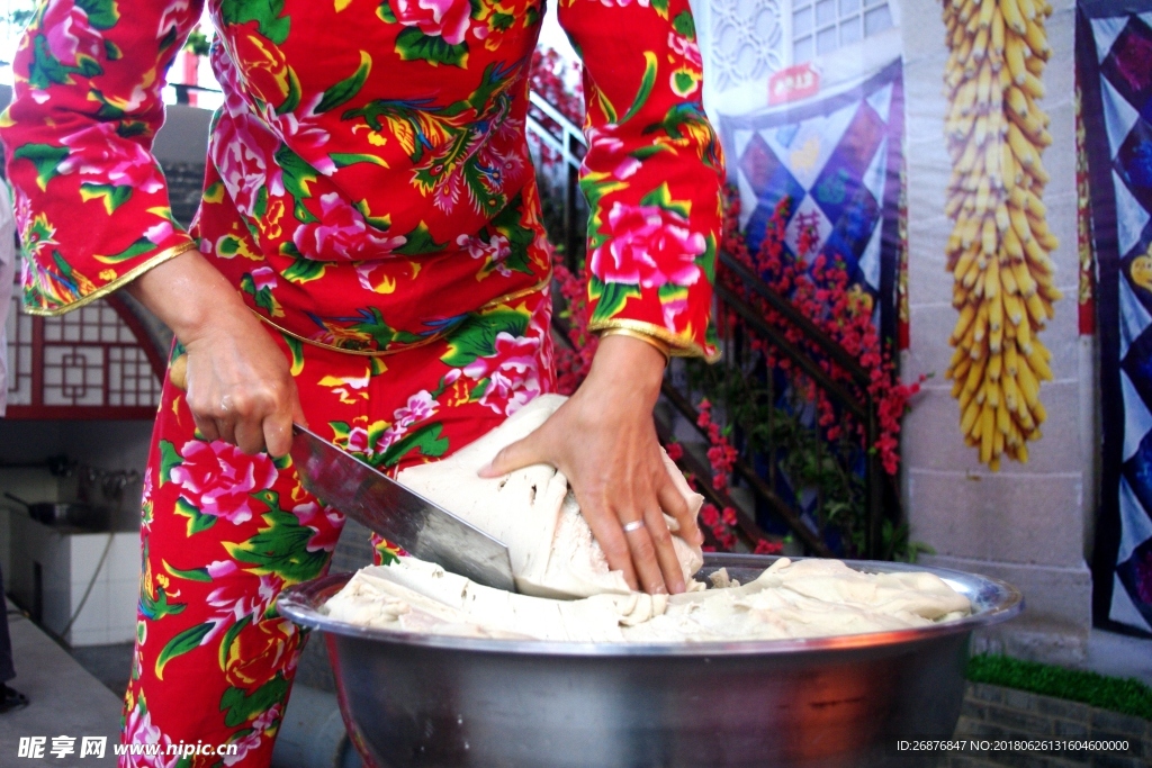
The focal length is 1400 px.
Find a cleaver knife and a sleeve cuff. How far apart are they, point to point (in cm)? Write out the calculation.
Cleaver knife: at (397, 513), depth: about 94.7 cm
Sleeve cuff: at (111, 283), depth: about 100.6 cm
Offset in the image plane: about 26.7 cm
Depth offset = 100.6 - 94.7 = 5.9 cm
Straight-line distance = sqrt(offset in the image plane^2 + depth offset^2) = sqrt(26.7^2 + 5.9^2) = 27.3 cm
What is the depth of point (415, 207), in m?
1.065
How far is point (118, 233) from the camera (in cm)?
100.4
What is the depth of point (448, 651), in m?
0.765
